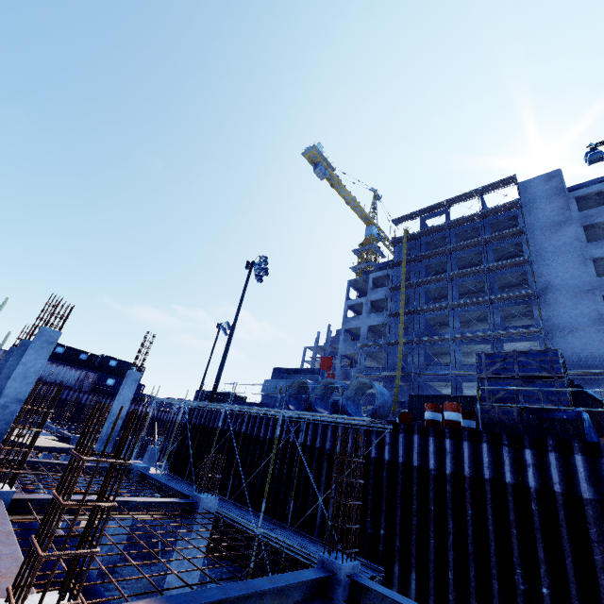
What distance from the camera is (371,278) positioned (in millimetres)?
46406

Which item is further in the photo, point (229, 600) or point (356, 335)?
point (356, 335)

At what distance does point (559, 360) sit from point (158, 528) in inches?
709

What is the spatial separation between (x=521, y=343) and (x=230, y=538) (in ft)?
105

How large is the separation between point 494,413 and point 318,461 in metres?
6.54

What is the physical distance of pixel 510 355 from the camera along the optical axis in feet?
32.7

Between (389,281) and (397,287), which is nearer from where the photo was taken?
(397,287)

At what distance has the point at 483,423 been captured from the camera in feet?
31.3

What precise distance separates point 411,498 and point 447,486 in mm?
1257

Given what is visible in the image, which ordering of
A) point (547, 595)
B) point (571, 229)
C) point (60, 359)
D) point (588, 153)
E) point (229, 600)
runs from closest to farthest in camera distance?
point (229, 600), point (547, 595), point (588, 153), point (571, 229), point (60, 359)

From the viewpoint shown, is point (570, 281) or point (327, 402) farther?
point (570, 281)

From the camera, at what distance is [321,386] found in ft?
47.1

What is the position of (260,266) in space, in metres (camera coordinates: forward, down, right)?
(23.47, -2.75, -3.26)

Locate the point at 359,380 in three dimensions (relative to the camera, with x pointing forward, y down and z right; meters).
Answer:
(12.93, 3.37, 2.44)

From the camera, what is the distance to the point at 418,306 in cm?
3900

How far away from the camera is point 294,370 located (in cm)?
2069

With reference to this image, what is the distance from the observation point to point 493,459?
8.46m

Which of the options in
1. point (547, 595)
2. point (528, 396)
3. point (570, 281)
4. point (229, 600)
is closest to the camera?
point (229, 600)

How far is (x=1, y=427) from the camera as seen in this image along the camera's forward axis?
9.55 meters

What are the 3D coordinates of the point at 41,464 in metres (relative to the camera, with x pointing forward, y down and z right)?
(10.30, 5.55, -8.86)

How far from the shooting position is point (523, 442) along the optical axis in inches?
320

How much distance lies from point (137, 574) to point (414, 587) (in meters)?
10.2

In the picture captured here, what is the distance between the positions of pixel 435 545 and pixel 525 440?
3.82m
